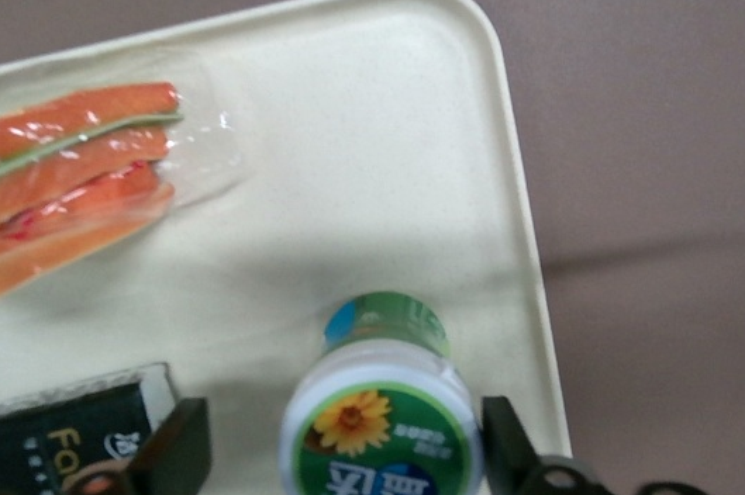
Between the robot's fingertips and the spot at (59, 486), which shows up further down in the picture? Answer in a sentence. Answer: The spot at (59, 486) is further down in the picture.
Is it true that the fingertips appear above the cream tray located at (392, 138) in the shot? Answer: No.
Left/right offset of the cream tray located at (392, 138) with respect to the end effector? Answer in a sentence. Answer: The lateral shift required before the jaws line up with the cream tray is 1.3 centimeters right.
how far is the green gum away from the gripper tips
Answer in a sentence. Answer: The green gum sits 2.1 centimeters from the gripper's fingertips.
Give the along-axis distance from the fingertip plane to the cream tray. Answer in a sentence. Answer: Along the gripper's pointing direction, the cream tray lies ahead of the fingertips by 6.7 centimeters.
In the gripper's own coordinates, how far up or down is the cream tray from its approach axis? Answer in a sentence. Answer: Viewed through the wrist-mounted camera, the cream tray is displaced vertically from the gripper's boresight by 7.8 centimeters up.
